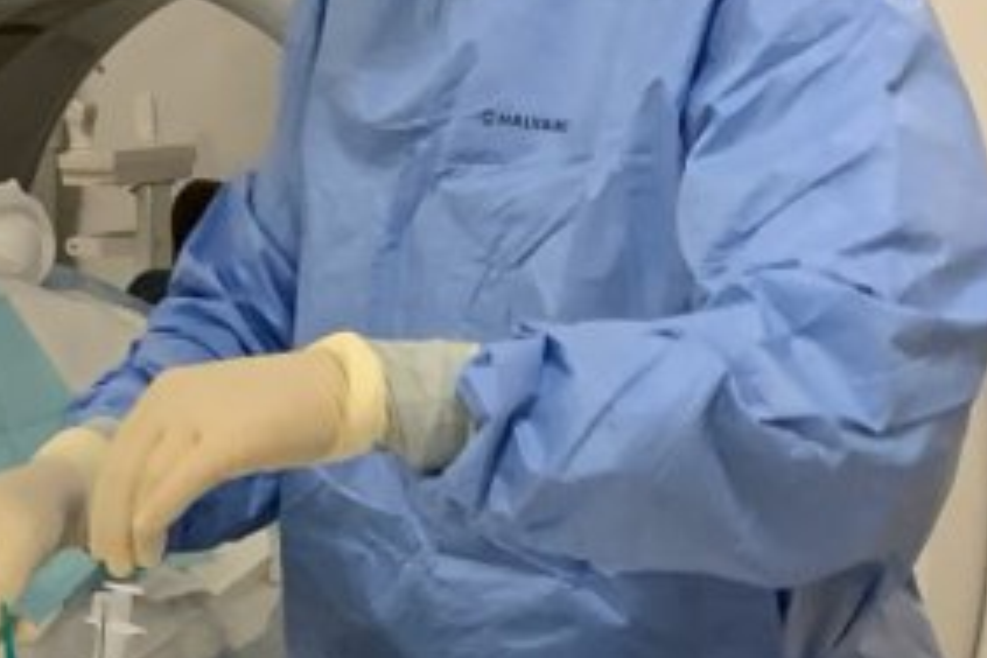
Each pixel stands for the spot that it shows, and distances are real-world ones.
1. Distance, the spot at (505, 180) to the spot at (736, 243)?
approx 0.20 metres
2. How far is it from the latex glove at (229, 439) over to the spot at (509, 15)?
Just about 0.37 metres.
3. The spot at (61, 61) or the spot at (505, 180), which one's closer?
The closer one is the spot at (505, 180).
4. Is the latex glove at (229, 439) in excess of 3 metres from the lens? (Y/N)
N
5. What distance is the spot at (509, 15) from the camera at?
Approximately 2.49 metres.
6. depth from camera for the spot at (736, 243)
The camera is 2.29 metres from the spot at (736, 243).
